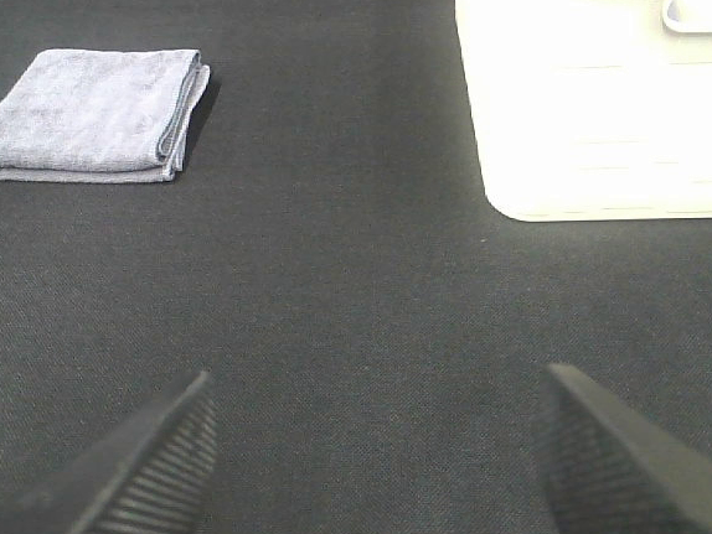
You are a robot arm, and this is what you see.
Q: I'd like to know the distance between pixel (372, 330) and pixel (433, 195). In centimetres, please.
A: 13.7 cm.
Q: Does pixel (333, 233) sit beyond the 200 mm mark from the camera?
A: Yep.
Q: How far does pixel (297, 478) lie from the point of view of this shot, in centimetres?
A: 36.0 cm.
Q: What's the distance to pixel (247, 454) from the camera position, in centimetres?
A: 37.0 cm.
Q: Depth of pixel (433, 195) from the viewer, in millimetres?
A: 498 mm.
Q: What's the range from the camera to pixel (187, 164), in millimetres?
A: 529 mm.
